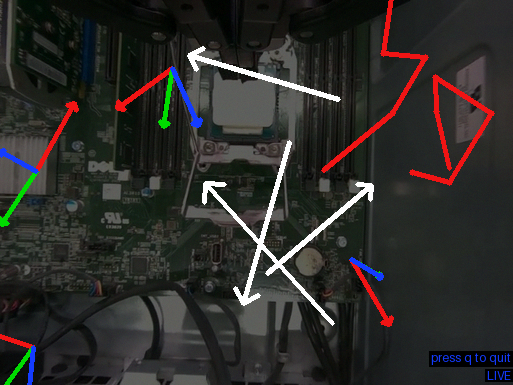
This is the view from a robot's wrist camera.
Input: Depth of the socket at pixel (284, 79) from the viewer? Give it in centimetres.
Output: 23.3
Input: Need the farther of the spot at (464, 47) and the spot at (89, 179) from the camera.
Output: spot at (89, 179)
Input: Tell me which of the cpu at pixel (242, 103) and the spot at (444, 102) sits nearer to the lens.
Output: spot at (444, 102)
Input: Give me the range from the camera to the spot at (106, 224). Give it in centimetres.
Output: 23.3
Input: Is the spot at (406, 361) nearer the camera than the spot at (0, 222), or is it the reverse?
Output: spot at (406, 361)
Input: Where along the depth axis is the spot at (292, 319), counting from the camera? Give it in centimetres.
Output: 24.7
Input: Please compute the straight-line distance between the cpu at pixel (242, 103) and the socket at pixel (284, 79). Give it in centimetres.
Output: 3.7
